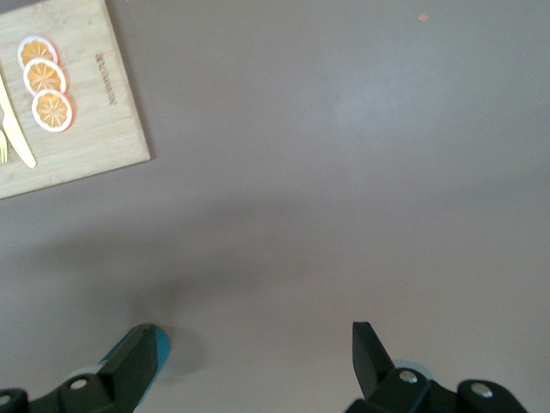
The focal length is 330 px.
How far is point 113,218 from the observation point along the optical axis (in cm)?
50.6

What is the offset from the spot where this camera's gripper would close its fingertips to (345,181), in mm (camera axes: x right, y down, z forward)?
(108, -97, 311)

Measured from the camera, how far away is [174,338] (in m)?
0.535

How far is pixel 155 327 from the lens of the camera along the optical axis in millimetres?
533

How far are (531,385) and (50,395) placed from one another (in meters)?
0.650

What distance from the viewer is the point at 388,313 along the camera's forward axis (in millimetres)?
504

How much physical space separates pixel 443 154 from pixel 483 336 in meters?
0.285

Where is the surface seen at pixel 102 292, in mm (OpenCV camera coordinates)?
(-279, 136, 529)

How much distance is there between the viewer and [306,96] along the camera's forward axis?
45.8 cm

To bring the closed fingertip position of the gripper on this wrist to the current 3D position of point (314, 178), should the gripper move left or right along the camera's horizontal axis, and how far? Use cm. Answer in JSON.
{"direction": "right", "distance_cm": 6.5}

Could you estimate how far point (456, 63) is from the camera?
1.438 feet

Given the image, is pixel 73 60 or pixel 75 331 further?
pixel 75 331

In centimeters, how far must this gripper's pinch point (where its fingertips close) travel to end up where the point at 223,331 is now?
39.5

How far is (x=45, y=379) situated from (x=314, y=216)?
1.760ft

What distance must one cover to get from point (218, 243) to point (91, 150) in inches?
8.86

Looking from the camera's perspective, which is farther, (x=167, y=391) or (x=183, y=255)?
(x=167, y=391)

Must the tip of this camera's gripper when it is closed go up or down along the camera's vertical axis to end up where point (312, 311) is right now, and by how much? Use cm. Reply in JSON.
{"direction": "down", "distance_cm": 10.0}

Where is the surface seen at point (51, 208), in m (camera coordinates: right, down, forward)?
(-0.348, 0.001, 0.509)

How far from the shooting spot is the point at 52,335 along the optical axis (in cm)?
54.8

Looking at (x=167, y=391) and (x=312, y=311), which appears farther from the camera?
(x=167, y=391)

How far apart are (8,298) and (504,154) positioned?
79.1 cm

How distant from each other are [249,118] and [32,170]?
0.329 m

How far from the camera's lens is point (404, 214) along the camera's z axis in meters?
0.477

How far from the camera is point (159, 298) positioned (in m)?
0.524

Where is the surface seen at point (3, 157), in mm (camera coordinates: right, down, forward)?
(-398, -74, 478)
